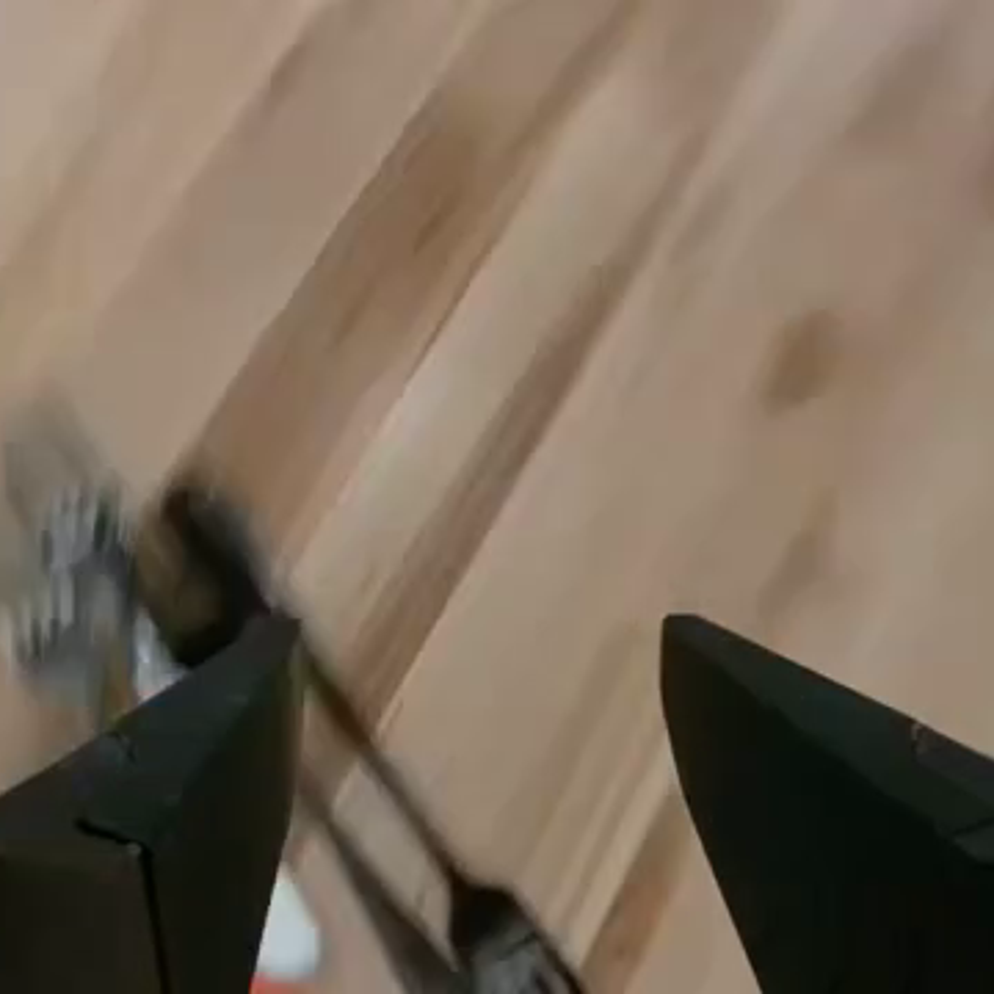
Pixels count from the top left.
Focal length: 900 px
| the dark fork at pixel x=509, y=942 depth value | 10.1 in |
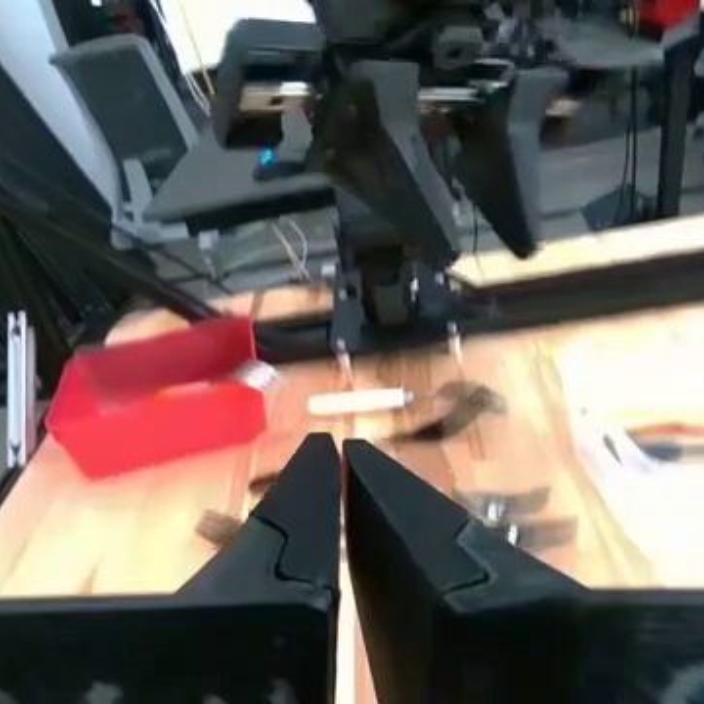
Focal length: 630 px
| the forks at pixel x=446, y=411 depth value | 20.8 in |
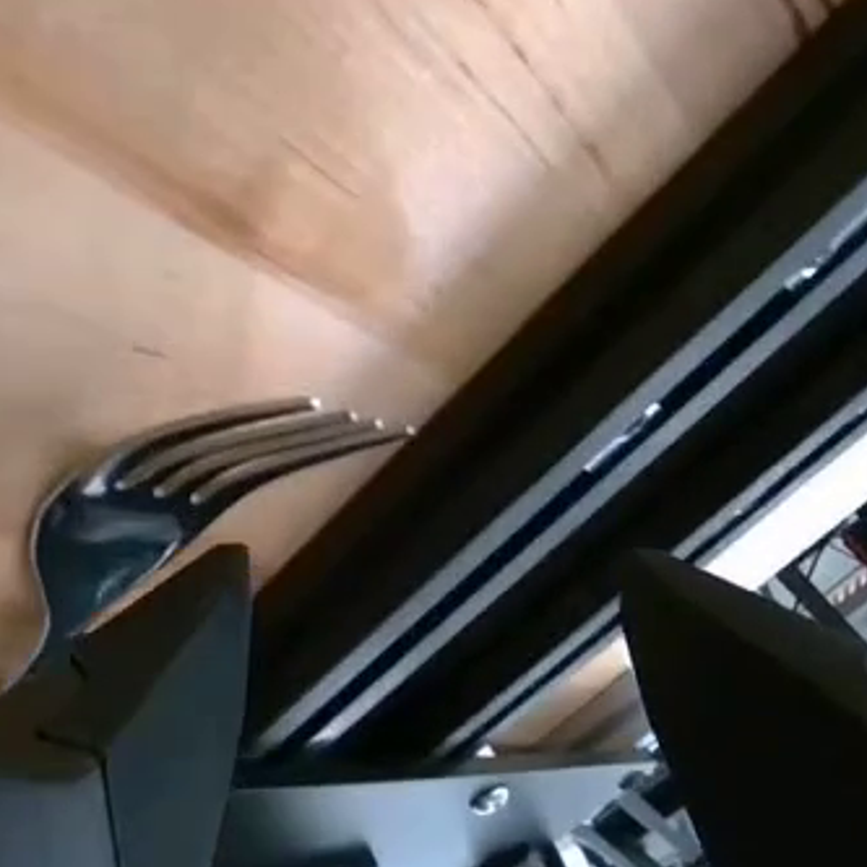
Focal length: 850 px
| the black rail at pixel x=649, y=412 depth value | 5.1 in |
